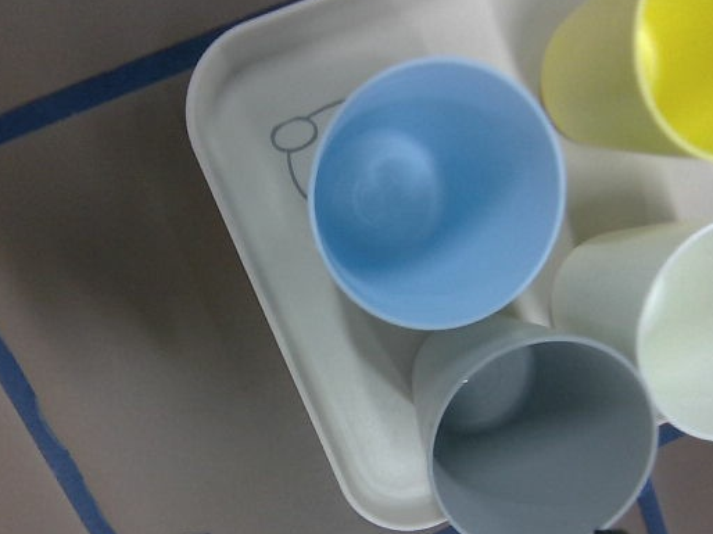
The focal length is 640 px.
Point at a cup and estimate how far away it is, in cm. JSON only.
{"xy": [436, 186], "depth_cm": 24.2}
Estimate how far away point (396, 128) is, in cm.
23.3
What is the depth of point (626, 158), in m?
0.267
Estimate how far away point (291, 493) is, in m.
0.281
